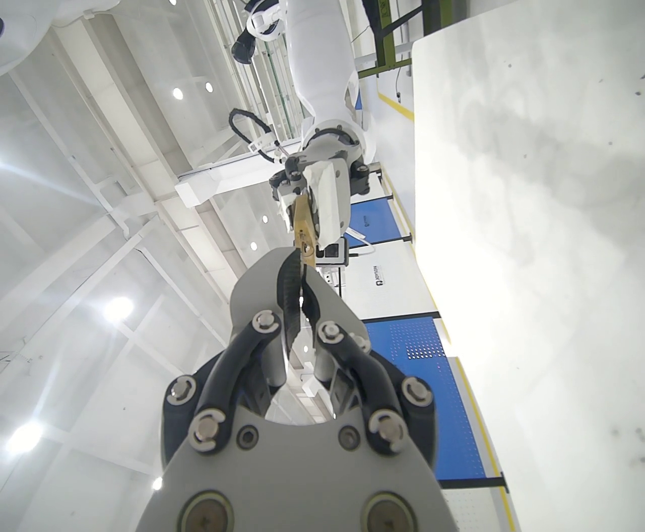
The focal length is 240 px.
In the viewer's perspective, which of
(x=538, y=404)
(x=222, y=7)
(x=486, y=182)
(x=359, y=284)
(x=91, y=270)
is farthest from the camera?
(x=222, y=7)

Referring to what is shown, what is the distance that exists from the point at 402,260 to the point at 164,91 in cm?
420.6

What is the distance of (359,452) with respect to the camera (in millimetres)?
56

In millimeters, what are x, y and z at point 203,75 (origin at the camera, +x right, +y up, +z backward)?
(-1805, 3430, -4095)

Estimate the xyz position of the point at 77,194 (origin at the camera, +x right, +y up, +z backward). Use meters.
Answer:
(-2.273, 0.742, -2.273)

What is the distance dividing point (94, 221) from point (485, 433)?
4.025 metres

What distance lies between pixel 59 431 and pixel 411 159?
14.717 ft

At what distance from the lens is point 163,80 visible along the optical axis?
3.315 meters

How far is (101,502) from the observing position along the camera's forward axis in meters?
1.929

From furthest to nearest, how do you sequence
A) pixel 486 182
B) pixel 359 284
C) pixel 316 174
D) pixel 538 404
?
pixel 359 284 > pixel 486 182 > pixel 538 404 > pixel 316 174

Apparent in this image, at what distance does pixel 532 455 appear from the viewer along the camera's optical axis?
27.9 centimetres

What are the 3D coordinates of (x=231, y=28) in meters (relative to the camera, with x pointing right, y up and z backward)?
(-1.302, 4.241, -3.969)

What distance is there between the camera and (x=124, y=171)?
2.809 meters

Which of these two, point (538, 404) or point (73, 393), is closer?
point (538, 404)

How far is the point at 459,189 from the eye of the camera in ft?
1.339

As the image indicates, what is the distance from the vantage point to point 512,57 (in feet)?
0.709

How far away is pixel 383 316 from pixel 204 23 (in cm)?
557.6

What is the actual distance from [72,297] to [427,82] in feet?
9.540

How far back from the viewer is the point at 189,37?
146.90 inches

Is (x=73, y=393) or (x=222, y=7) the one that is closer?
(x=73, y=393)

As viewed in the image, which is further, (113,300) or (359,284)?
(359,284)

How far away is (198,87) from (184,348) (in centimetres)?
424.8

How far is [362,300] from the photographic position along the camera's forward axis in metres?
2.995
